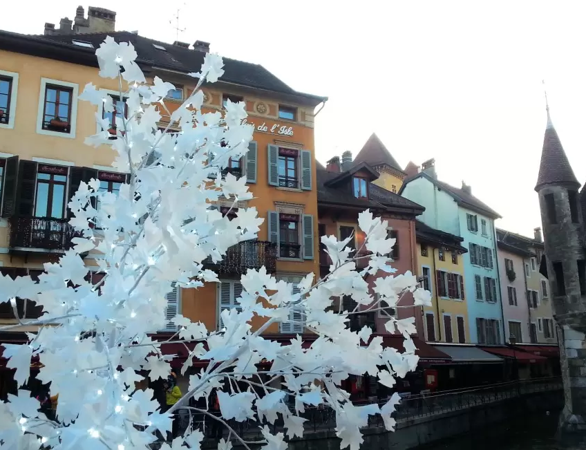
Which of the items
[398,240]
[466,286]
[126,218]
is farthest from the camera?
[466,286]

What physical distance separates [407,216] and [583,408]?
1192 cm

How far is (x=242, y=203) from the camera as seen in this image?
65.2ft

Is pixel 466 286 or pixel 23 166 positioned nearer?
pixel 23 166

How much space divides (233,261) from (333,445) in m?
6.99

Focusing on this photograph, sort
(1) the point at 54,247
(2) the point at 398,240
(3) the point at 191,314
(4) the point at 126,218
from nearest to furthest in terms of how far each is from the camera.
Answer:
(4) the point at 126,218
(1) the point at 54,247
(3) the point at 191,314
(2) the point at 398,240

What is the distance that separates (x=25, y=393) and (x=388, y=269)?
204 cm

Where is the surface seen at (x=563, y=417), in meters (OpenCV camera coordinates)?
(9.95, 7.07, 21.41)

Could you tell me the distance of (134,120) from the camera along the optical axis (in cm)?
355

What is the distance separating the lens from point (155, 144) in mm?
3384

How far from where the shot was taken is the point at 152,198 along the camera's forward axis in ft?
10.8

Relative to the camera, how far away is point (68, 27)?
2381cm

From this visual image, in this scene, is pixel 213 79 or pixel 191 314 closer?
pixel 213 79

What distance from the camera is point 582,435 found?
66.1ft

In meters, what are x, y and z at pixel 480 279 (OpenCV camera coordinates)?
(11.81, 3.44, 36.59)

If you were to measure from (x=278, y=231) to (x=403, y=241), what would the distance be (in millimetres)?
9106

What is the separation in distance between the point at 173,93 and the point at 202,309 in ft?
24.8

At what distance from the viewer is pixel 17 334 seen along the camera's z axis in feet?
53.6

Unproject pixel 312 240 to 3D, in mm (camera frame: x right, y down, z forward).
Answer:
(740, 592, 22585)

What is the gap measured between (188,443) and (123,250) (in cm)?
114

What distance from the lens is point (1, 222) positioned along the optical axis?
16.8 m

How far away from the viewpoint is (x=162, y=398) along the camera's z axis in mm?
16217
